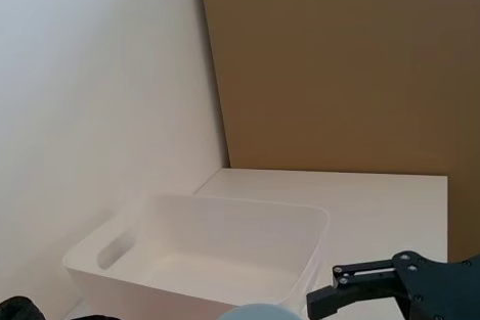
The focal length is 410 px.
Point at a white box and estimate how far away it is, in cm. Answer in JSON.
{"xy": [169, 268], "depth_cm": 63.0}
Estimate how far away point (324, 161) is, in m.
0.855
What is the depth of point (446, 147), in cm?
75.2
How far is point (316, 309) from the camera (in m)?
0.249
